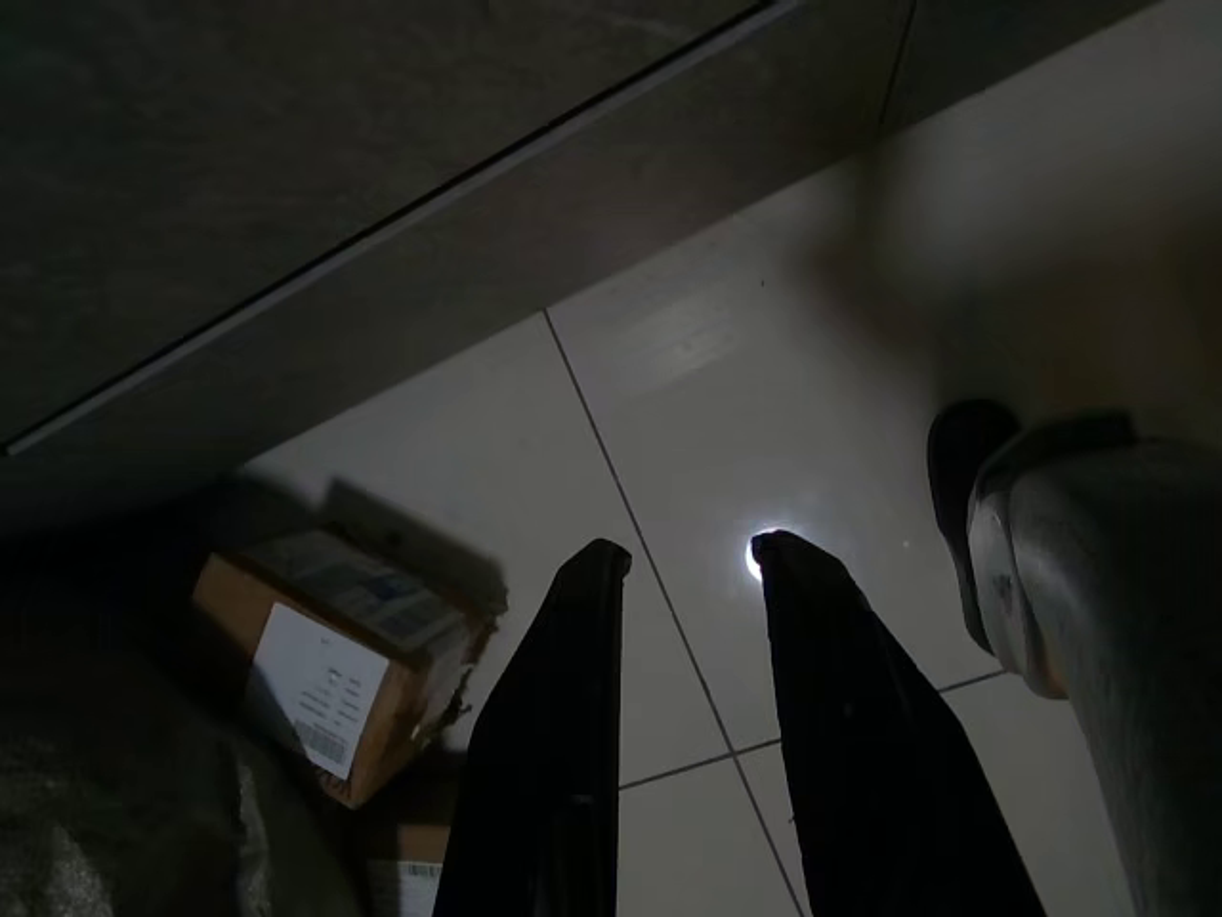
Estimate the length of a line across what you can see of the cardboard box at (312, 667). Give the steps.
True span ≈ 16.4 cm
Opposite edges: (276, 738), (371, 555)
Span in the image = sqrt((371 - 276)^2 + (738 - 555)^2) = 206 px
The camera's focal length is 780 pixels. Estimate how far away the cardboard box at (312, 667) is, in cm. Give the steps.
Depth = focal length * true span / span in the image = 780 * 16.4 / 206 = 62.1 cm
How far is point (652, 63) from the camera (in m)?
0.300
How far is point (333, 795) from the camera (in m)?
0.587
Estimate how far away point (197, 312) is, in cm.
34.4
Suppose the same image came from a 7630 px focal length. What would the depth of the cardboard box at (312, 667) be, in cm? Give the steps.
Depth = focal length * true span / span in the image = 7630 * 16.4 / 206 = 607.4 cm
